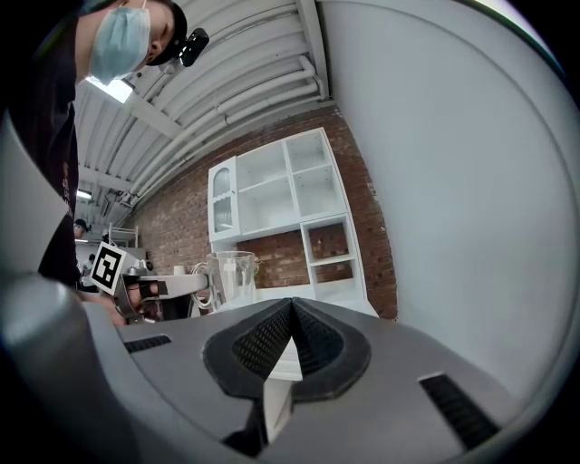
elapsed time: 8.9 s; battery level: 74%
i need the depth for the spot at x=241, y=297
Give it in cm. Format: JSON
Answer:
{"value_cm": 18.9}
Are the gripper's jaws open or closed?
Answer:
Closed, or nearly so
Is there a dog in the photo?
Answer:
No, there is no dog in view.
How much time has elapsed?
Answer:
8.9 s
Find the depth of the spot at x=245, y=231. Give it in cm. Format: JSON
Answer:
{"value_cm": 96.6}
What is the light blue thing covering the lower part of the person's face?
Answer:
It is a face mask.
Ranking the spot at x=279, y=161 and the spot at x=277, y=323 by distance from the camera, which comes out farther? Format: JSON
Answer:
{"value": "spot at x=279, y=161"}
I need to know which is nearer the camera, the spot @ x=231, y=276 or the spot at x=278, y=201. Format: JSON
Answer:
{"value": "spot @ x=231, y=276"}
